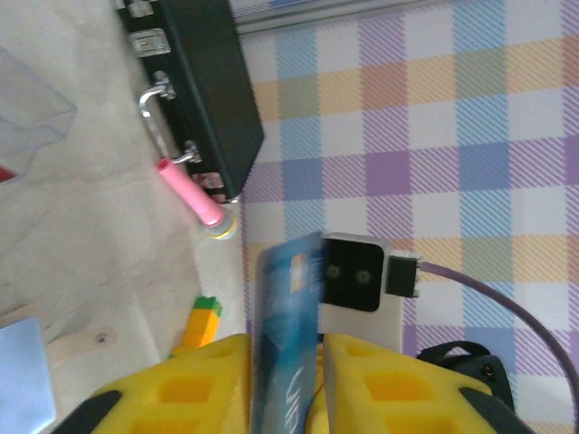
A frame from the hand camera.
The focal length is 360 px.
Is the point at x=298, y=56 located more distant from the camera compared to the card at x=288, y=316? yes
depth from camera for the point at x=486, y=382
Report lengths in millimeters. about 234 millimeters
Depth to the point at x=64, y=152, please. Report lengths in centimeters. about 32.6 centimeters
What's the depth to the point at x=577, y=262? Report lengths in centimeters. about 64.0 centimeters
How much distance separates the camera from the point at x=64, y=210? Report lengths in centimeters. about 32.3 centimeters
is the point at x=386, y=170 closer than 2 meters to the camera yes
